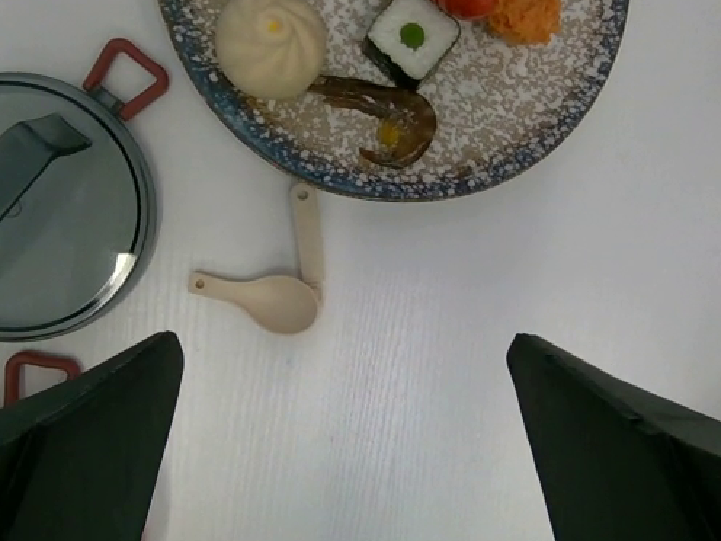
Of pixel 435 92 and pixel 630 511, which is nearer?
pixel 630 511

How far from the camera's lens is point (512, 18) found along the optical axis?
311 mm

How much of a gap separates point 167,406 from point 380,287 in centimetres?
21.4

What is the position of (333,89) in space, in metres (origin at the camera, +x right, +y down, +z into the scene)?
(-0.015, -0.101, 0.316)

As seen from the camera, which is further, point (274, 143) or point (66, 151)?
point (274, 143)

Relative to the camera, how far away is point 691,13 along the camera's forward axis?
366mm

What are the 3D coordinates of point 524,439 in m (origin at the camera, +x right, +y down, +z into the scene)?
(0.104, 0.108, 0.358)

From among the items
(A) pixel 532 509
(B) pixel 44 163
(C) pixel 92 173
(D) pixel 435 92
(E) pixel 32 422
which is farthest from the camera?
(A) pixel 532 509

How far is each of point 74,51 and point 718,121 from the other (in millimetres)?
399

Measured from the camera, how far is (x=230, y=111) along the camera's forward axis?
1.016ft

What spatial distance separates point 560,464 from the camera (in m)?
0.118

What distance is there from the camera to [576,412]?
11.0 cm

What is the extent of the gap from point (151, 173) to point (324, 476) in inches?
8.08

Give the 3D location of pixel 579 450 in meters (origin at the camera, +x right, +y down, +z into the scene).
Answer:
(0.042, 0.035, 0.108)

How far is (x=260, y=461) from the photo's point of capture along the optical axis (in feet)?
1.099

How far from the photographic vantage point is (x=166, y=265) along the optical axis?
0.325 metres

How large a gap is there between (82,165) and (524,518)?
0.339m

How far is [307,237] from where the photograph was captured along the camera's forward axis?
0.333 meters

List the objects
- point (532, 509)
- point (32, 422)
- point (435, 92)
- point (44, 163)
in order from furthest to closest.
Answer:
1. point (532, 509)
2. point (435, 92)
3. point (44, 163)
4. point (32, 422)

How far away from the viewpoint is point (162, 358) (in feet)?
0.437

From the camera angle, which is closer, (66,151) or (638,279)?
(66,151)

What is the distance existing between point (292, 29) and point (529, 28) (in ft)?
0.428

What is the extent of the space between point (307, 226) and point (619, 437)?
0.257m
